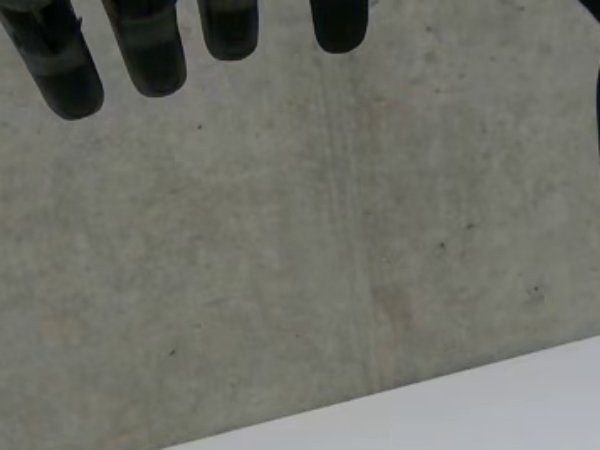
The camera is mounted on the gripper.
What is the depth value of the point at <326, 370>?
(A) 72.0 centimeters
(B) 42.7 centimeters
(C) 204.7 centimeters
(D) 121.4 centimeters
(A)

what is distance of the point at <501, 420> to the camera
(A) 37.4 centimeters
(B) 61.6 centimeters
(B)

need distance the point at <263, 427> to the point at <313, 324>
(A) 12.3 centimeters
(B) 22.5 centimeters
(A)

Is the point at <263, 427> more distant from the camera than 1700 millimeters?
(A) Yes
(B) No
(B)

